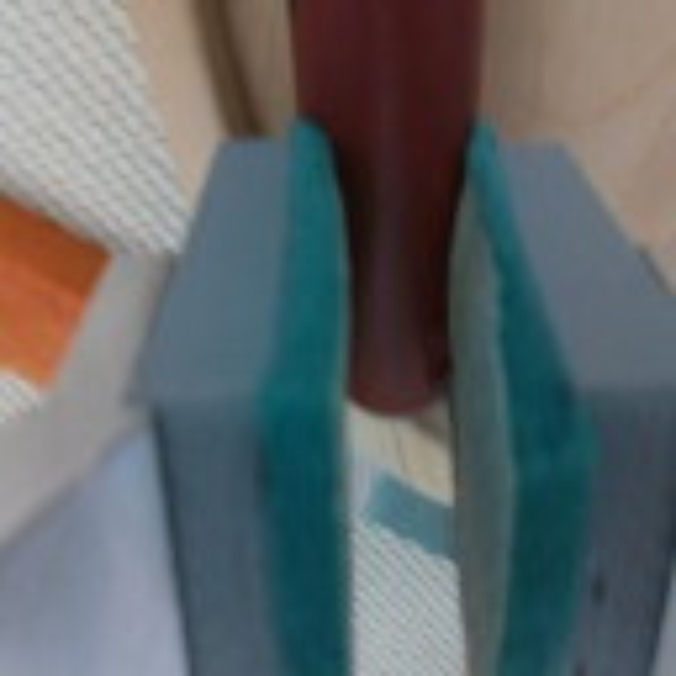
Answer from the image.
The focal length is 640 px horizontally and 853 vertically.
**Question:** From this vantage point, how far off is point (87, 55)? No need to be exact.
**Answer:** 8 centimeters.

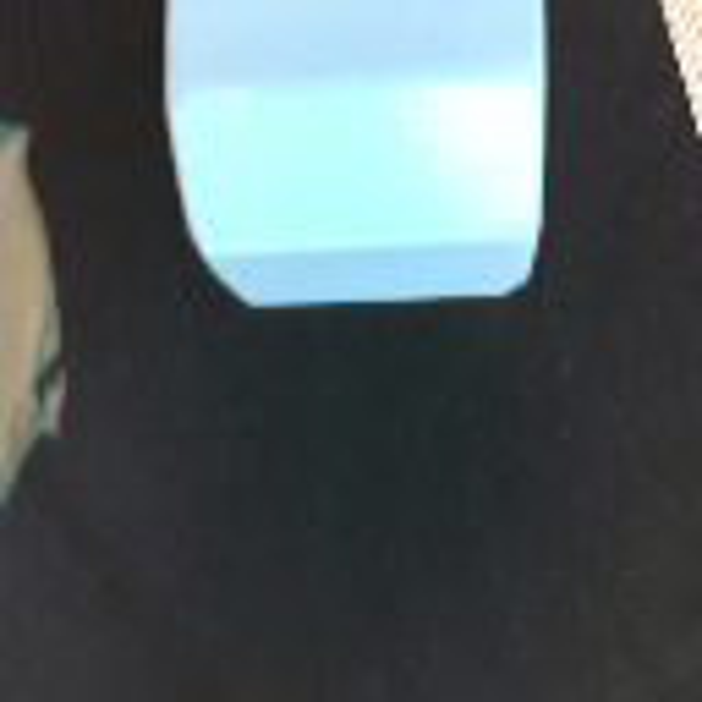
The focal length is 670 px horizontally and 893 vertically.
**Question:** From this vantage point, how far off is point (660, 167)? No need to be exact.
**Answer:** 17 centimeters.

